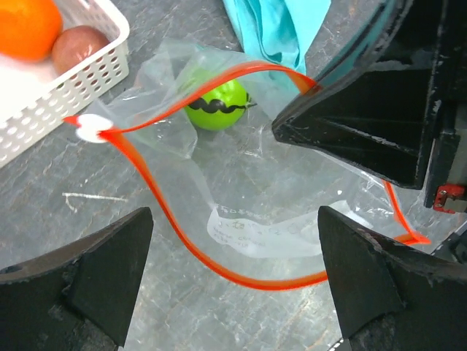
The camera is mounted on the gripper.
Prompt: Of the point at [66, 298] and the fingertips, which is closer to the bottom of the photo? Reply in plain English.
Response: The point at [66, 298] is closer to the bottom edge than the fingertips.

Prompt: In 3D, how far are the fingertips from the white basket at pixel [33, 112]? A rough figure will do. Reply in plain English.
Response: Straight-line range from the fingertips to the white basket: 9 inches.

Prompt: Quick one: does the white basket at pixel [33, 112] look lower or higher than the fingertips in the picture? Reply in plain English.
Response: In the picture, the white basket at pixel [33, 112] appears higher than the fingertips.

